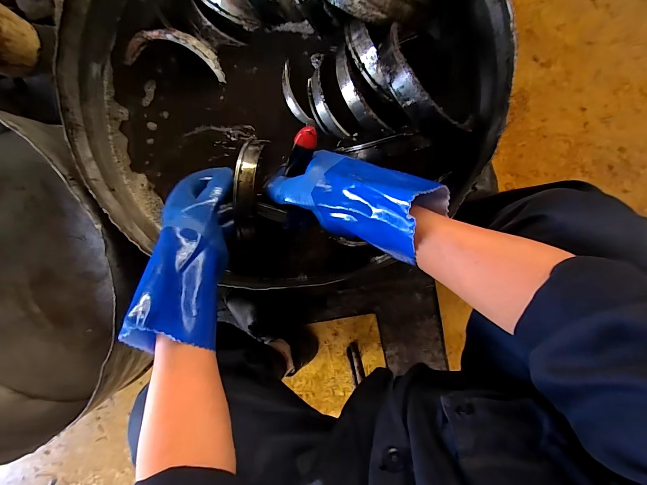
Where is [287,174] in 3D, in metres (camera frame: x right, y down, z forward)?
(-0.043, -0.083, 0.387)

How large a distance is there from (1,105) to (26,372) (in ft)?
2.067

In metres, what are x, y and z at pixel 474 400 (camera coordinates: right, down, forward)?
(0.132, 0.139, 0.279)

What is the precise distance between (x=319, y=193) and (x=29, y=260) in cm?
75.7

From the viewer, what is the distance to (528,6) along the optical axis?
2.300 ft

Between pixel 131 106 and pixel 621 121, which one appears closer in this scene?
pixel 131 106

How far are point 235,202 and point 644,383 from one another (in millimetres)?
425

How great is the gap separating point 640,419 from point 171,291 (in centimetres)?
36.4

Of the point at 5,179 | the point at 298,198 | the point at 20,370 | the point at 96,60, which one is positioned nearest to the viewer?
the point at 298,198

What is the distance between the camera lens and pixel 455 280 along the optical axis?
287 millimetres

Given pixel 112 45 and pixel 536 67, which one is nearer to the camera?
pixel 112 45

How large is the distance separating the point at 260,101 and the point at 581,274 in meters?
0.458

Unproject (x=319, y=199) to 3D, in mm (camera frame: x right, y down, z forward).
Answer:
(-4, -45, 338)

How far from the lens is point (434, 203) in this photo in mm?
331

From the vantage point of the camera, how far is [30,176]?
0.670 meters

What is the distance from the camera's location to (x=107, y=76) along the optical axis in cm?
50.5

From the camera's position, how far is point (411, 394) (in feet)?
1.119

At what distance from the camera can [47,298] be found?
0.719m

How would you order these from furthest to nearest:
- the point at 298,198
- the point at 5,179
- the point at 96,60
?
the point at 5,179, the point at 96,60, the point at 298,198

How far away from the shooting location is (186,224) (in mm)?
364

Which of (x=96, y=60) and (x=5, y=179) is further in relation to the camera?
(x=5, y=179)

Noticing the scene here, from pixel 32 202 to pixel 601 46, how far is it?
1.270m

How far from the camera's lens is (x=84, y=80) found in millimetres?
474
